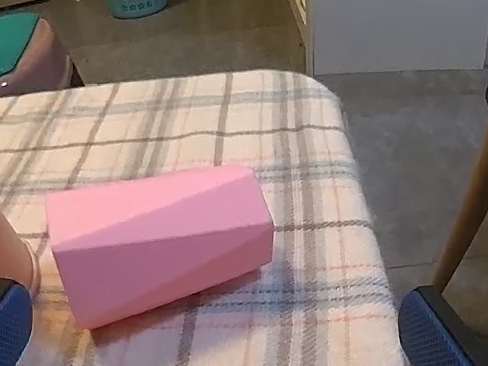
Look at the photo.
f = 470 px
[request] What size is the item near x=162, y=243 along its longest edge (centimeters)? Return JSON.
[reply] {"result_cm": 9.5}
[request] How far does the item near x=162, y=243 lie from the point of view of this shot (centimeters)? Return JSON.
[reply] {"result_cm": 18.8}
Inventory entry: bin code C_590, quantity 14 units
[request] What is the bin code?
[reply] C_590
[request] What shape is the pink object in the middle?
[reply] It is an elongated block with flat, angled faces.
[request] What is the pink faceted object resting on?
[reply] It is resting on a cloth-covered surface.
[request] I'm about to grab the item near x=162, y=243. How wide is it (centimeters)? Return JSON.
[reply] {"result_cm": 5.7}
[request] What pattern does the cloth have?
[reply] The cloth has a plaid pattern of crossing stripes.
